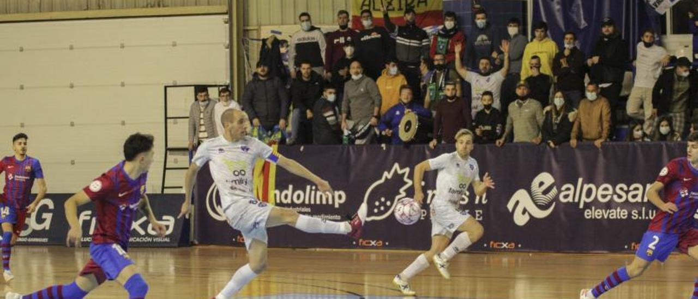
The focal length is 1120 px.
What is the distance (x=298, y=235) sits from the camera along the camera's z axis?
83.6ft

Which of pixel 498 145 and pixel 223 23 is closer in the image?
pixel 498 145

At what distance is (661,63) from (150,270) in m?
11.3

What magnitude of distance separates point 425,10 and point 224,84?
575cm

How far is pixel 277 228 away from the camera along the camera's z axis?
25547mm

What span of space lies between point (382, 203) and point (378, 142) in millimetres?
1460

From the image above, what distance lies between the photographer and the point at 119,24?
30.7 m

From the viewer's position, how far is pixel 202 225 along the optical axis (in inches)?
1046

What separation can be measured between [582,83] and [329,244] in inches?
260

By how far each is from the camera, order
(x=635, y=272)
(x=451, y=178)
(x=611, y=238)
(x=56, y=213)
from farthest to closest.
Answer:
(x=56, y=213), (x=611, y=238), (x=451, y=178), (x=635, y=272)

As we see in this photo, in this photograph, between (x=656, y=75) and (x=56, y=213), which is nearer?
(x=656, y=75)

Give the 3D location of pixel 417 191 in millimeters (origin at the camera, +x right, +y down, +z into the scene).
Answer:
(997, 608, 16359)

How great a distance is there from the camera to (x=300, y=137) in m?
25.8

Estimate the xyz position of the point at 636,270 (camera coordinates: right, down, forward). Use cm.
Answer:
(341, 143, 1330)

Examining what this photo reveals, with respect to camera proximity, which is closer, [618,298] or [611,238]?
[618,298]

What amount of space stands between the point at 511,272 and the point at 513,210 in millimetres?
4017

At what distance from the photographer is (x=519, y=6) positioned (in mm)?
25594

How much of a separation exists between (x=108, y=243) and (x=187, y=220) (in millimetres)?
15170

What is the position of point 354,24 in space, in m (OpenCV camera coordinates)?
(0.14, -3.15, 28.36)

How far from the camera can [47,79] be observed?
31453mm

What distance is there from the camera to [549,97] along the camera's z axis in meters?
24.0

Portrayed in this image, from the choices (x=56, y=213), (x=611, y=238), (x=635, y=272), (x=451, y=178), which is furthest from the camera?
(x=56, y=213)

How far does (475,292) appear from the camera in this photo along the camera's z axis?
16453mm
